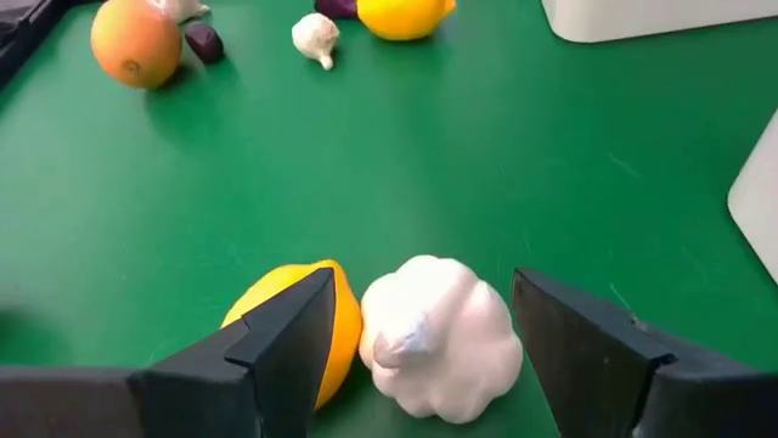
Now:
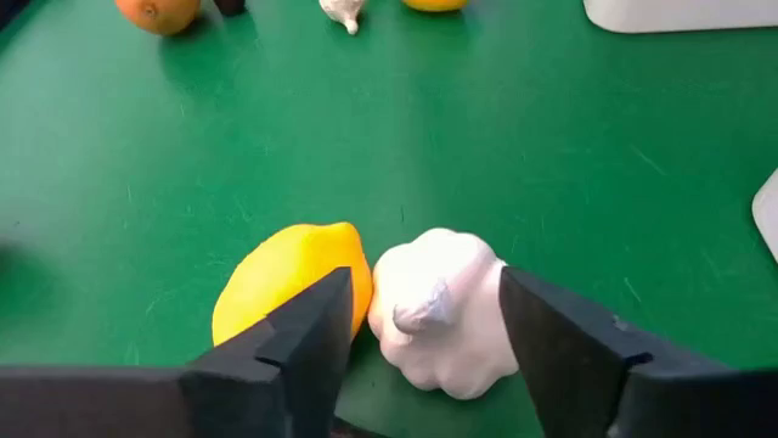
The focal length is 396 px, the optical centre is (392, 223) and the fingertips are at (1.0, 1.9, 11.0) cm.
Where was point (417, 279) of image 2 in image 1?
[401, 309]
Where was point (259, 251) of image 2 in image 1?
[249, 293]
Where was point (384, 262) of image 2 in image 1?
[370, 294]
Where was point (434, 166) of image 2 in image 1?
[418, 192]
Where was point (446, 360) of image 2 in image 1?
[437, 387]
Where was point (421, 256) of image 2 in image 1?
[404, 285]
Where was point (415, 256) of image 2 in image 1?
[399, 286]
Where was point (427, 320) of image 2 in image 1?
[405, 354]
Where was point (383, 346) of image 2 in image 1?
[375, 378]
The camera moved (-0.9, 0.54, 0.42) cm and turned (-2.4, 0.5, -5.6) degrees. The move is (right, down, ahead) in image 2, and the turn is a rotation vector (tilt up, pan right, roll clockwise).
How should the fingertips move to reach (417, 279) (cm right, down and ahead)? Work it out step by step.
In image 1: (401, 309)
Lens distortion: small
Corrected for the turn = (401, 309) rotated by (2.4, -0.5, 5.6) degrees = (390, 292)
Parallax in x = 390 - 417 = -27 px
Pixels from centre = 390 - 392 = -2 px
Depth = (focal length · move right - pixels from centre · move ahead) / parallax = (396 · (-0.9) - (-2) · 0.42) / (-27) = (-356.4 - (-0.84)) / (-27) = -355.56 / (-27) = 13.2 cm
Right of the camera = (x - centre x) · depth / focal length = (417 - 392) · 13.2 / 396 = 0.8 cm
Down from the camera = (y - centre y) · depth / focal length = (279 - 223) · 13.2 / 396 = 1.9 cm
From the fingertips = (right, down, depth) - fingertips = (0.8, 1.9, 13.2) - (1.0, 1.9, 11.0) = (-0.2, 0.0, 2.2) cm
Between the fingers? no
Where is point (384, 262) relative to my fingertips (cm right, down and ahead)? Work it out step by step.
In image 1: (370, 294)
Lens distortion: small
Corrected for the turn = (370, 294) rotated by (2.4, -0.5, 5.6) degrees = (361, 274)
Parallax in x = 361 - 384 = -23 px
Pixels from centre = 361 - 392 = -31 px
Depth = (focal length · move right - pixels from centre · move ahead) / parallax = (396 · (-0.9) - (-31) · 0.42) / (-23) = (-356.4 - (-13.02)) / (-23) = -343.38 / (-23) = 14.9 cm
Right of the camera = (x - centre x) · depth / focal length = (384 - 392) · 14.9 / 396 = -0.3 cm
Down from the camera = (y - centre y) · depth / focal length = (262 - 223) · 14.9 / 396 = 1.5 cm
From the fingertips = (right, down, depth) - fingertips = (-0.3, 1.5, 14.9) - (1.0, 1.9, 11.0) = (-1.3, -0.4, 3.9) cm
Between the fingers? no
